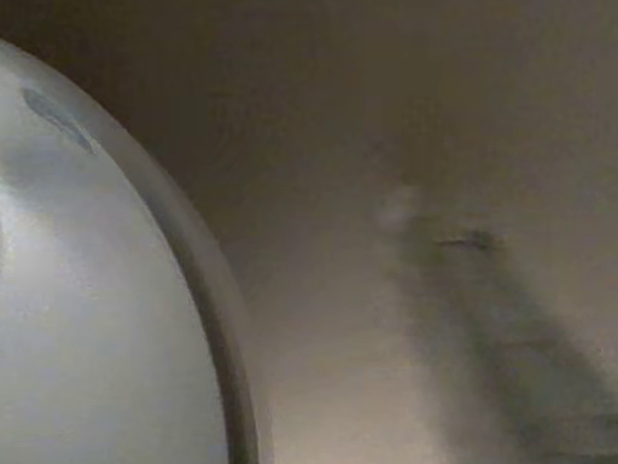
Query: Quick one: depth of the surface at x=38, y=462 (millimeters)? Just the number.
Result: 146
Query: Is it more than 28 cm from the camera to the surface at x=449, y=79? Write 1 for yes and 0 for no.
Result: 0
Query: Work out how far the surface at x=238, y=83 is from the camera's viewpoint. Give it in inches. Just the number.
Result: 6.0
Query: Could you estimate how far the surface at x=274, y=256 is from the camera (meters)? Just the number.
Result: 0.149
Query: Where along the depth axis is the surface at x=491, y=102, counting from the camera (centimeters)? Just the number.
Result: 14.6
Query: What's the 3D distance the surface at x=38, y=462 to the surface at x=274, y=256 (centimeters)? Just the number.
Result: 6.2
